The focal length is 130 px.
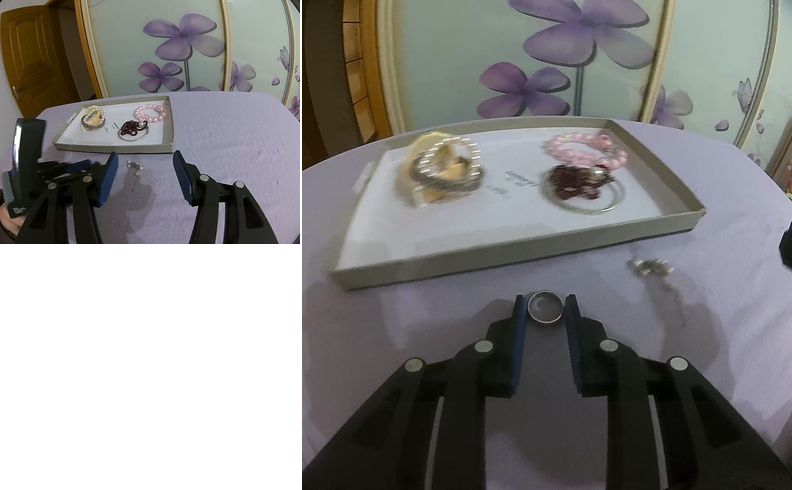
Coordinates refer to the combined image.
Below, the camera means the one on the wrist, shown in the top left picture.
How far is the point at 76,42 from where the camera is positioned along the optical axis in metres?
1.67

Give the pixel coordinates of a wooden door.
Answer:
(30,56)

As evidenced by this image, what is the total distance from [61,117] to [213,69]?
2.756ft

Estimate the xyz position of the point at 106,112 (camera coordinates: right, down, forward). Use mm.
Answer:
(-134, -30, 375)

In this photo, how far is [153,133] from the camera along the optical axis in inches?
10.88

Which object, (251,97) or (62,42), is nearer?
(251,97)

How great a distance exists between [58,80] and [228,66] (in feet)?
6.18

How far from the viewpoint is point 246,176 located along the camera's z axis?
6.00 inches

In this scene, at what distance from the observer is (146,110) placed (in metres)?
0.35

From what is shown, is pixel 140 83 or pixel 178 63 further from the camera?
pixel 140 83

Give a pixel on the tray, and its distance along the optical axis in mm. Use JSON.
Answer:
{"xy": [113, 147], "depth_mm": 224}

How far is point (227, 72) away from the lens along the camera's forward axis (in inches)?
25.02

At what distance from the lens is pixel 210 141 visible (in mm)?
233

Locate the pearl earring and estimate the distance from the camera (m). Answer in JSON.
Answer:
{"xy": [135, 166], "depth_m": 0.210}

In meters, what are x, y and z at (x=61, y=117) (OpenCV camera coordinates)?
(-0.351, -0.020, 0.411)

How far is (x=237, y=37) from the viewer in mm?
508

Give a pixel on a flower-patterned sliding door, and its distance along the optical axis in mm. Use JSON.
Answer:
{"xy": [177, 40], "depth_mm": 585}

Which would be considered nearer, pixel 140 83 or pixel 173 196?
pixel 173 196

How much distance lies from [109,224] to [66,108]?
0.51 metres

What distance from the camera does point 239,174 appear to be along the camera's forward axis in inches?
6.35

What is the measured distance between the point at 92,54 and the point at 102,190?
0.81 meters

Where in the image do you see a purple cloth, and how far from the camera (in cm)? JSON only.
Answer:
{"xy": [228, 142], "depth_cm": 22.0}
